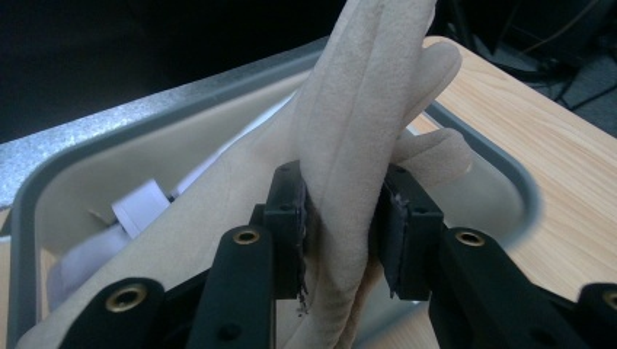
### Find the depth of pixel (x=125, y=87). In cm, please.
95.7

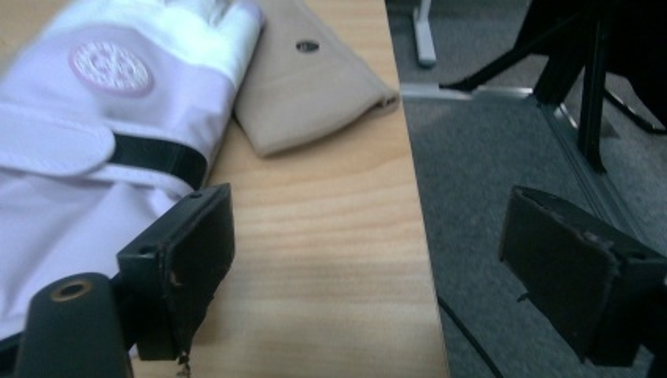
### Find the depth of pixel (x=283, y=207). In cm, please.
15.0

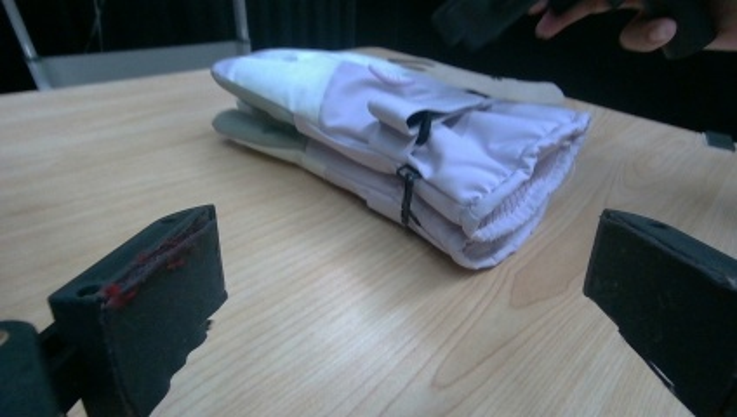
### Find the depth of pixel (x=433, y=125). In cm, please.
18.3

